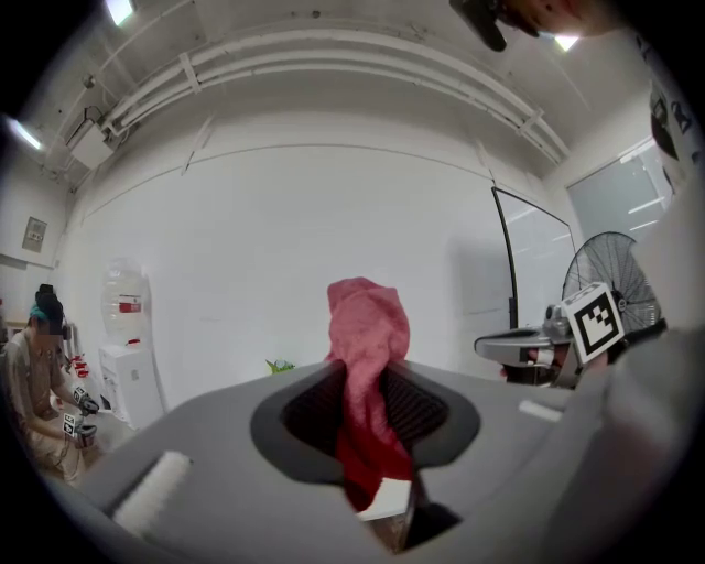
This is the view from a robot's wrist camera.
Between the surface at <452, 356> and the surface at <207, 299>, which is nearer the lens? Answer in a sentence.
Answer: Of the surface at <207, 299> and the surface at <452, 356>, the one in front from the camera's view is the surface at <207, 299>.
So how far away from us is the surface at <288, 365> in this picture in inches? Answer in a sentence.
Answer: Seen from the camera, the surface at <288, 365> lies at a depth of 25.3 in.
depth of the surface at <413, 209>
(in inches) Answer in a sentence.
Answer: The surface at <413, 209> is at a depth of 35.8 in.
